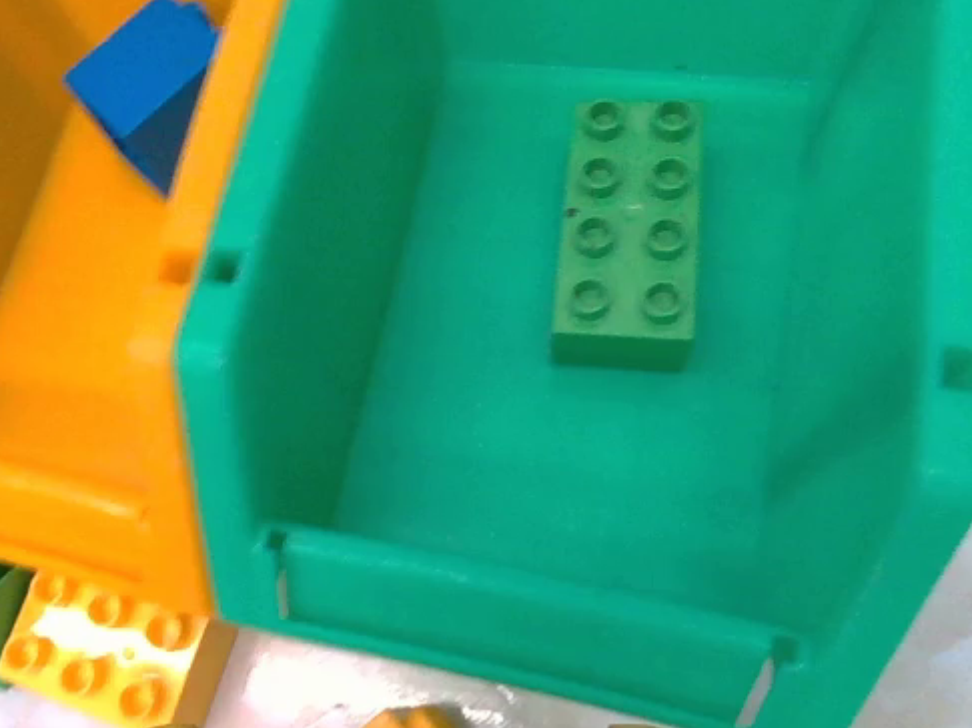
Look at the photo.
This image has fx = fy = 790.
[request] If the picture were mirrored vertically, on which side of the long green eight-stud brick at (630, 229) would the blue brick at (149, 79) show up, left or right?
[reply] left
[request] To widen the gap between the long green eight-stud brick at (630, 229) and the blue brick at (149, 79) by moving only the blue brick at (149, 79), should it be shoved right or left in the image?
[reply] left
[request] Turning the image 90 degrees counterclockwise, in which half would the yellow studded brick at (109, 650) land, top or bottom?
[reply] bottom
